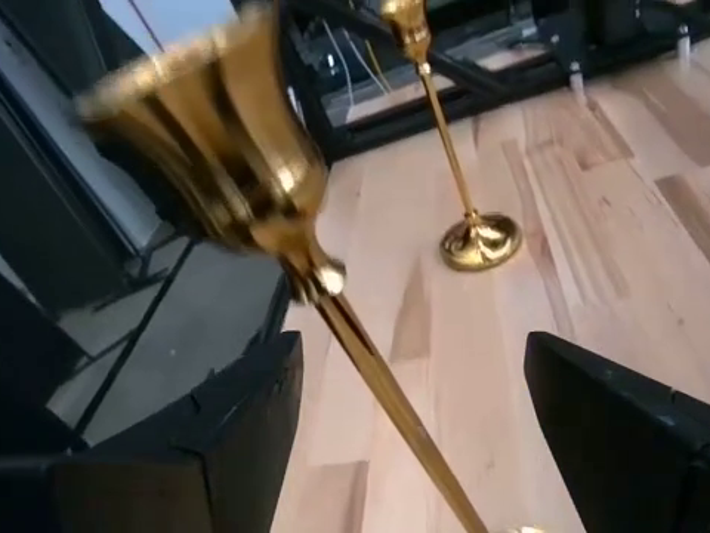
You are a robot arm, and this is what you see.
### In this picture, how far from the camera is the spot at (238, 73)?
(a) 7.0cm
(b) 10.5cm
(a)

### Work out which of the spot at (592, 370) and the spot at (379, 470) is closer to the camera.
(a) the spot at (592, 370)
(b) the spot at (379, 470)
(a)

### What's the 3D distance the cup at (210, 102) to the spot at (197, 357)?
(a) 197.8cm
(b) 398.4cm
(a)

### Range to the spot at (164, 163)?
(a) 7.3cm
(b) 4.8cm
(a)

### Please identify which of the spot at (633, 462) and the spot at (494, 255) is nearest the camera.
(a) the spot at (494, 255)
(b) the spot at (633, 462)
(b)

